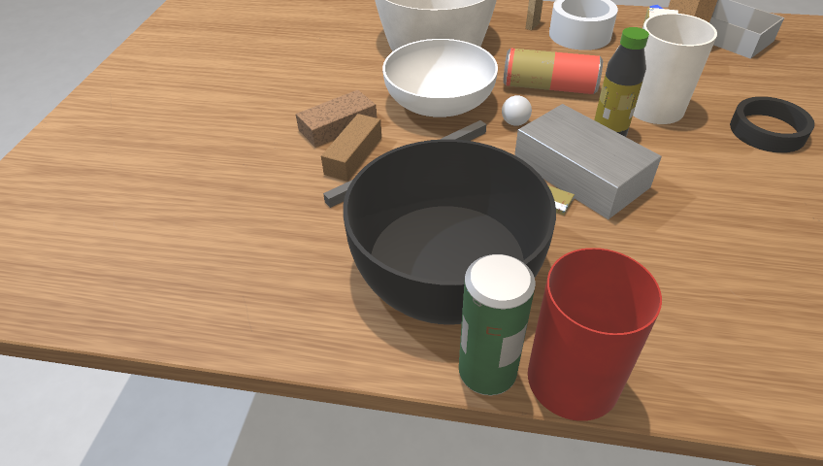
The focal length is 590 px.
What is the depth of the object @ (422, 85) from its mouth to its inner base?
approx. 5.5 cm
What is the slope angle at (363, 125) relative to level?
approx. 0 deg
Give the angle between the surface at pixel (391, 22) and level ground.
approx. 78 deg
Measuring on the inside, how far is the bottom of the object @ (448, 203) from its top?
approx. 8.0 cm
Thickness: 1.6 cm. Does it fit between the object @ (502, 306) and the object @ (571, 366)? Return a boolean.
false
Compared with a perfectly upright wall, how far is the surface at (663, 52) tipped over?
approx. 2 deg
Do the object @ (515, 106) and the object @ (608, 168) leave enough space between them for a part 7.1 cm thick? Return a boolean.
false
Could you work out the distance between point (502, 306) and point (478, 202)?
approx. 26.4 cm
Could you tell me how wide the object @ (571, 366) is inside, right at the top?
approx. 8.0 cm
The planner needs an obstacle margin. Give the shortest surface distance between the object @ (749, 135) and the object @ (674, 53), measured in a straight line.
approx. 5.8 cm
